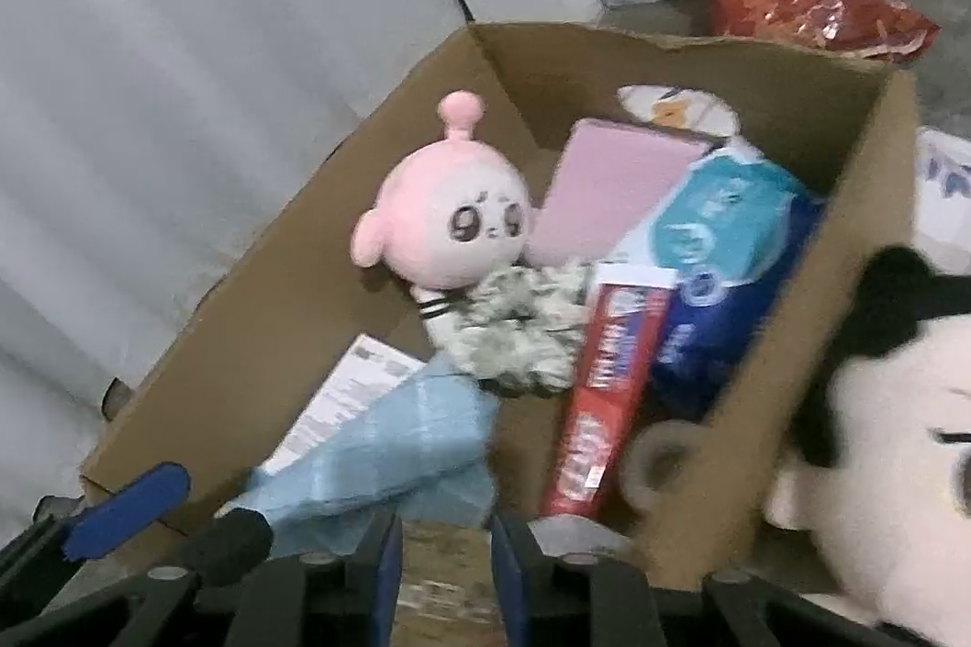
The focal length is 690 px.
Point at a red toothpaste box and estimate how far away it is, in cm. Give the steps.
Pixel: (611, 406)
Edges: (573, 384), (641, 398)
Size in pixels = sqrt((641 - 573)^2 + (398 - 384)^2) = 69 px
Real size: about 3.3 cm
Depth = focal length * real size / size in pixels = 690 * 3.3 / 69 = 33.0 cm
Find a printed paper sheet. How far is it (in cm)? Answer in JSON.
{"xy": [354, 387], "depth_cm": 42.3}
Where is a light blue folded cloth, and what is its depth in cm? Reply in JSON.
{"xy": [386, 461], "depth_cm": 34.2}
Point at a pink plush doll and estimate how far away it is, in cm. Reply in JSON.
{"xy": [455, 213], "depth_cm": 37.6}
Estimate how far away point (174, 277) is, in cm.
121.8
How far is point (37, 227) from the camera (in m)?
0.98
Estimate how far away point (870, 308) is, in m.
0.21
